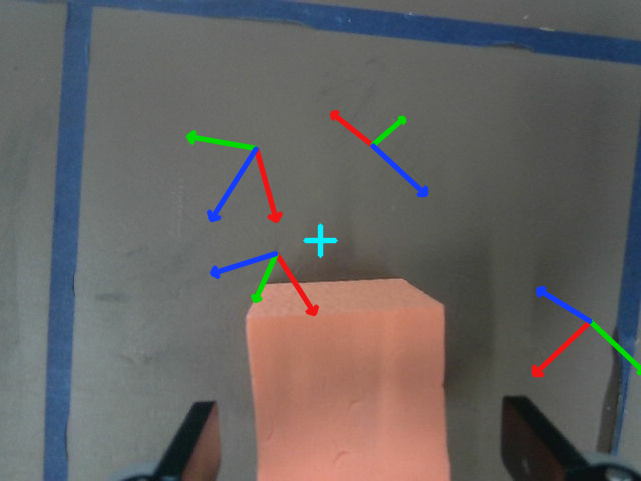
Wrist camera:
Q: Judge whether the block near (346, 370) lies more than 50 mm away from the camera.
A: Yes.
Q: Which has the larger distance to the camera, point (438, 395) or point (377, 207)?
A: Point (377, 207).
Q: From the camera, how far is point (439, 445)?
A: Roughly 138 mm.
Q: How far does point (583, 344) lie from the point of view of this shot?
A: Roughly 200 mm.
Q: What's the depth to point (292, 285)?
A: Roughly 186 mm.
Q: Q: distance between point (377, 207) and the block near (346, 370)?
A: Roughly 77 mm.
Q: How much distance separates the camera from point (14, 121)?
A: Roughly 181 mm.
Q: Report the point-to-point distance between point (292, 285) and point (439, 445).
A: Roughly 80 mm.
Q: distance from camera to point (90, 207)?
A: Roughly 185 mm.
